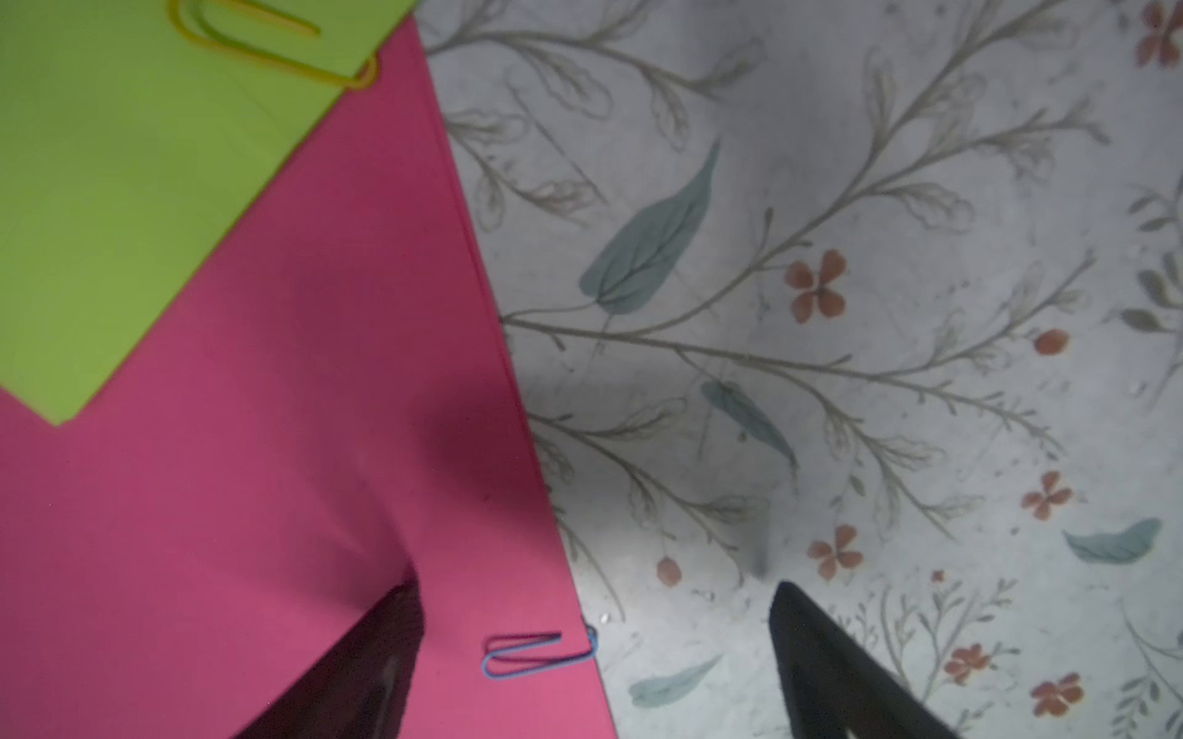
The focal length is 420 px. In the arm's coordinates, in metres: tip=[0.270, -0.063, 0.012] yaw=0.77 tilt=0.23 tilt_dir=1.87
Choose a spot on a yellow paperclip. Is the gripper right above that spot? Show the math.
Yellow paperclip: pixel (264, 58)
Spot straight below the gripper: (590, 593)
Error right in the picture ≈ -0.052 m
Error up in the picture ≈ 0.102 m
Picture right, in the arm's axes = (cos(yaw), sin(yaw)) = (cos(0.77), sin(0.77)) = (0.718, 0.696)
Picture up, in the arm's axes = (-sin(yaw), cos(yaw)) = (-0.696, 0.718)
Move = error right × picture right + error up × picture up = -0.052 × (0.718, 0.696) + 0.102 × (-0.696, 0.718) = (-0.108, 0.037) m
Target = tip + move = (0.270, -0.063) + (-0.108, 0.037) = (0.162, -0.026) m
Length of the move = √((-0.108)² + 0.037²) = 0.114 m
Lined up (within 0.02 m)? 0.114 ≥ 0.02, so no
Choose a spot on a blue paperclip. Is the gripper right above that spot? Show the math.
Blue paperclip: pixel (537, 656)
Spot straight below the gripper: (590, 593)
Error right in the picture ≈ -0.012 m
Error up in the picture ≈ -0.016 m
Picture right, in the arm's axes = (cos(yaw), sin(yaw)) = (cos(0.77), sin(0.77)) = (0.718, 0.696)
Picture up, in the arm's axes = (-sin(yaw), cos(yaw)) = (-0.696, 0.718)
Move = error right × picture right + error up × picture up = -0.012 × (0.718, 0.696) + (-0.016) × (-0.696, 0.718) = (0.003, -0.020) m
Target = tip + move = (0.270, -0.063) + (0.003, -0.020) = (0.273, -0.083) m
Length of the move = √(0.003² + (-0.020)²) = 0.02022 m
Lined up (within 0.02 m)? 0.02022 ≥ 0.02, so no
